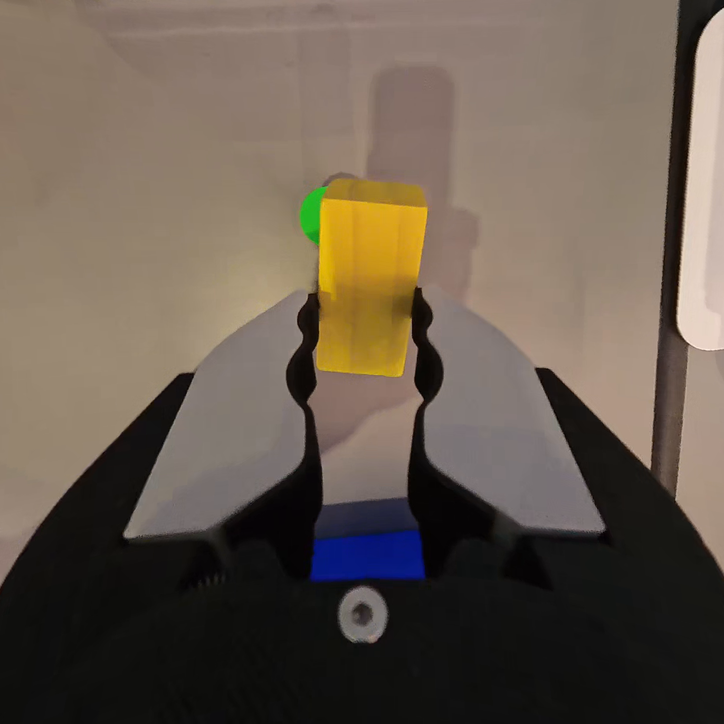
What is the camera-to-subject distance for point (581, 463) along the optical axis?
75mm

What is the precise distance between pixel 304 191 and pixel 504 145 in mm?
132

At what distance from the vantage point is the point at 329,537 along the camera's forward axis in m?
0.343

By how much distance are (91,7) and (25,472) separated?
30.0 cm

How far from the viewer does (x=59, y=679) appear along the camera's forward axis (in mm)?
52

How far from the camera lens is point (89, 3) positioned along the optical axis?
22.2 centimetres

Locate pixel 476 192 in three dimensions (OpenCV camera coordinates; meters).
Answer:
(0.076, -0.113, 0.267)

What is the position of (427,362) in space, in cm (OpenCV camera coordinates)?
(1.6, -0.1, 10.1)

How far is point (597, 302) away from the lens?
0.296 meters

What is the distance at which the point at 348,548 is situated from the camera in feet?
1.074

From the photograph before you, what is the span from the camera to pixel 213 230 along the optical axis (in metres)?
0.266

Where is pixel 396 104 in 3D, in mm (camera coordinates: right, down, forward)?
(22, -161, 247)

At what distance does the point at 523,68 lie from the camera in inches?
9.62

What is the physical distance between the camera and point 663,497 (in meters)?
0.070
